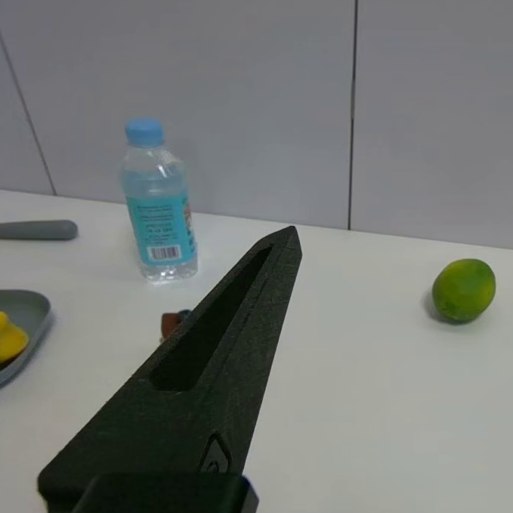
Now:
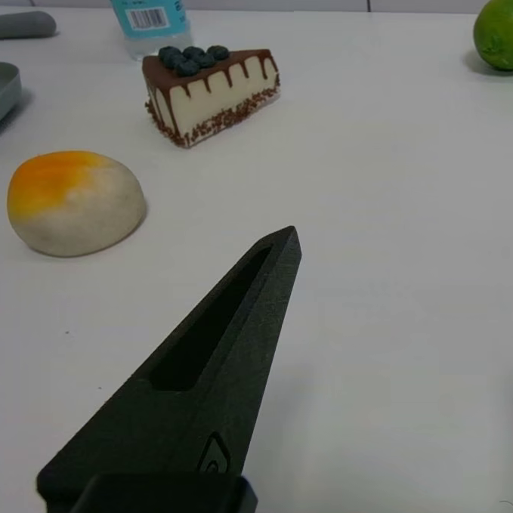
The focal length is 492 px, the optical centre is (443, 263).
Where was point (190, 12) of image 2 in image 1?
[194, 215]
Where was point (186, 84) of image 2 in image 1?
hidden
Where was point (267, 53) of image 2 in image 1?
hidden
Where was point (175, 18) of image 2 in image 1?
[187, 251]
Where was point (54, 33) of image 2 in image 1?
[74, 237]
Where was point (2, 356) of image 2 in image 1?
out of view
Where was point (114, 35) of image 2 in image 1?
[127, 242]
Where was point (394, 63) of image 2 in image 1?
[366, 301]
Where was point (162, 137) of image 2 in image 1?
hidden
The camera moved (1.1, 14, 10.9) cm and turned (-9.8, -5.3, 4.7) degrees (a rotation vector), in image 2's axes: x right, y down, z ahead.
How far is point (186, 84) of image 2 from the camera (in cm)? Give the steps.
Match in image 1: hidden, so can't triangulate
Depth by eye ≈ 32.8 cm
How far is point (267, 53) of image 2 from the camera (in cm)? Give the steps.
Match in image 1: hidden, so can't triangulate
Depth by eye ≈ 37.7 cm
